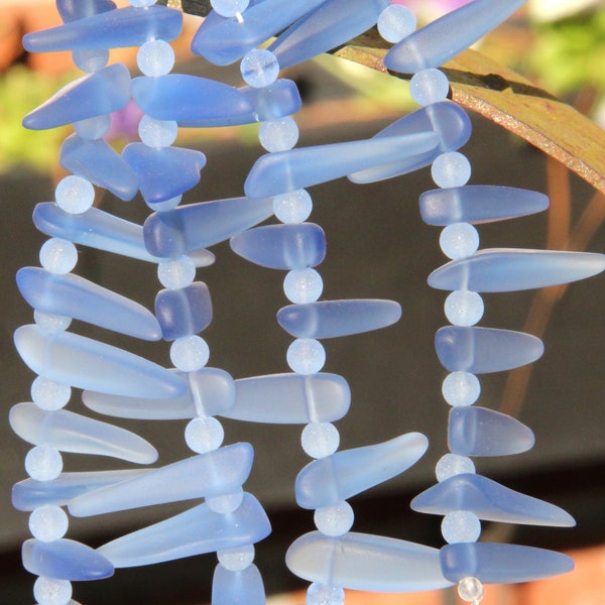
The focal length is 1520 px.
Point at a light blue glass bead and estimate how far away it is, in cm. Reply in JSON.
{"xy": [329, 161], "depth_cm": 14.6}
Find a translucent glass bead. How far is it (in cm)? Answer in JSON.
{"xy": [451, 169], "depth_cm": 15.5}
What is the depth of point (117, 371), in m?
0.149
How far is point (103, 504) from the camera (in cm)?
14.8
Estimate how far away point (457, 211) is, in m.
0.156
